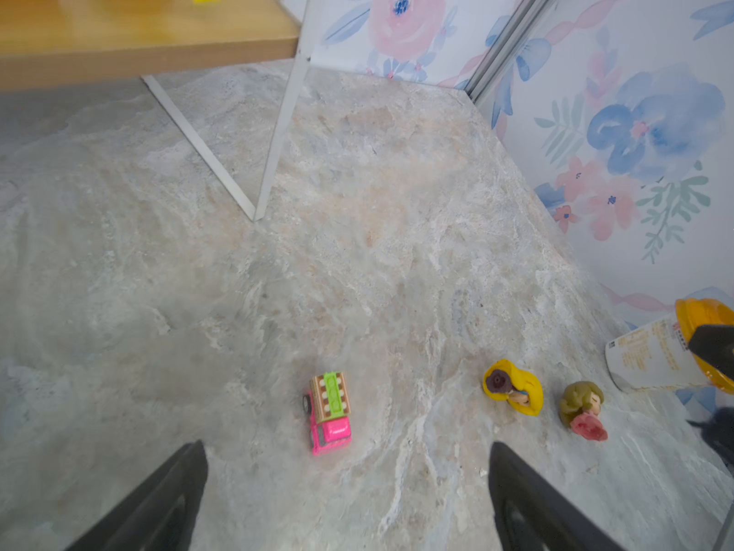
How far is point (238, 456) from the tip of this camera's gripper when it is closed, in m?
0.15

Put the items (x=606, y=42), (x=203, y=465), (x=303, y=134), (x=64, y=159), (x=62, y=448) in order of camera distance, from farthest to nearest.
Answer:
(x=606, y=42)
(x=303, y=134)
(x=64, y=159)
(x=62, y=448)
(x=203, y=465)

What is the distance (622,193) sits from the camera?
1.765 ft

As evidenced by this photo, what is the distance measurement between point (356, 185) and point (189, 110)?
0.652ft

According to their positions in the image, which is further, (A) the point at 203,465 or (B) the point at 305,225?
(B) the point at 305,225

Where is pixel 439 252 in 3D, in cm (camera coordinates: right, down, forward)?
(8.8, -2.6, 39.1)

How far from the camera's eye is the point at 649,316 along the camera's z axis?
0.54 metres

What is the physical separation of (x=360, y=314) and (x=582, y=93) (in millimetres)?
556

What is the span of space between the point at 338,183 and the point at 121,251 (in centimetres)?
22.8

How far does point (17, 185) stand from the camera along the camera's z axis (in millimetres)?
218

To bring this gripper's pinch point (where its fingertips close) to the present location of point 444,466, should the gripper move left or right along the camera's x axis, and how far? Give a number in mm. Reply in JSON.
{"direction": "right", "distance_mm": 73}

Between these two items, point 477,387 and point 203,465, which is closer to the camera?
point 203,465

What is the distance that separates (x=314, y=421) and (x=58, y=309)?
0.629 feet

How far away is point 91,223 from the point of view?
0.751ft

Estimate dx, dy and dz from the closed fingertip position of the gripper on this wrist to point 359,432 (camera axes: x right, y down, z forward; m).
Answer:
(0.001, 0.066, 0.155)

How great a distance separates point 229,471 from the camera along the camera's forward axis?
198mm

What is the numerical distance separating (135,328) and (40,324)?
5.4 cm

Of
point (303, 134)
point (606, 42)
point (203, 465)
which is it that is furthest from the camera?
point (606, 42)

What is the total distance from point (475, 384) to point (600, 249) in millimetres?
417

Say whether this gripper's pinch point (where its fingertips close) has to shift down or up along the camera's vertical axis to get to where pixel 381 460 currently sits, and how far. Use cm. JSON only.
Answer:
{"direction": "down", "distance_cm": 8.5}

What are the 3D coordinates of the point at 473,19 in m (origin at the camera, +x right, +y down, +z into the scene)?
(0.184, -0.418, 0.564)

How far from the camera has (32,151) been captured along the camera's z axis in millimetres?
234

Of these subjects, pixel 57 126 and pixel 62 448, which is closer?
pixel 62 448

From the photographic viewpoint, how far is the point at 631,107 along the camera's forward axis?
51.4 cm

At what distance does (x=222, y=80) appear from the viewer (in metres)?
0.37

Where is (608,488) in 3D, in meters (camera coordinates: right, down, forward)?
(0.248, 0.206, 0.333)

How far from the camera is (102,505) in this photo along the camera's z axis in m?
0.16
